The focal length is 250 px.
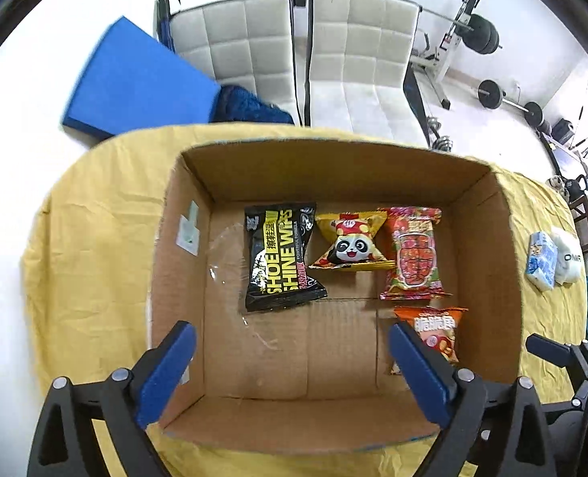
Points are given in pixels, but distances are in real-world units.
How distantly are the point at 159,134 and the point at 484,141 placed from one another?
202.6 cm

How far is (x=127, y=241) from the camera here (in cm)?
28.6

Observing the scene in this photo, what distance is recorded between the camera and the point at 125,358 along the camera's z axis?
233mm

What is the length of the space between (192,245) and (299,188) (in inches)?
5.27

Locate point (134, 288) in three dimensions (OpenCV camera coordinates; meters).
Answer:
(-0.207, 0.063, 0.265)

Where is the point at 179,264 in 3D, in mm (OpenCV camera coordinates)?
(-109, 24, 214)

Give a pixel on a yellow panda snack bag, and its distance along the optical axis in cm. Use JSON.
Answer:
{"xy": [350, 248], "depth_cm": 23.5}

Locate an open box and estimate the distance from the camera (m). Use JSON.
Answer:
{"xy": [486, 284], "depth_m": 0.214}

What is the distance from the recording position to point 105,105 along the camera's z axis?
13.16 inches

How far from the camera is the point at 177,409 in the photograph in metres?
0.171

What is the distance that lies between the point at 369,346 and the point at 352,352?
2.1 centimetres

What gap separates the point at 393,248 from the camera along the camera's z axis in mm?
256

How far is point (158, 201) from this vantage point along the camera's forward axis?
30.9 centimetres

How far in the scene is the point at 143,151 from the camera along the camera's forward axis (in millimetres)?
341

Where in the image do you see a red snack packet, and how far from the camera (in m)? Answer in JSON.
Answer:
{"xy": [412, 254], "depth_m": 0.249}

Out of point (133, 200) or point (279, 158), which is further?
point (133, 200)

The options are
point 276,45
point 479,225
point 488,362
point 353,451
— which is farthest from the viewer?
point 276,45

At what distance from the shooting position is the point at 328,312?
0.265m

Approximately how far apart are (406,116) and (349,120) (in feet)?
0.799

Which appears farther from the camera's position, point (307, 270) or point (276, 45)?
point (276, 45)
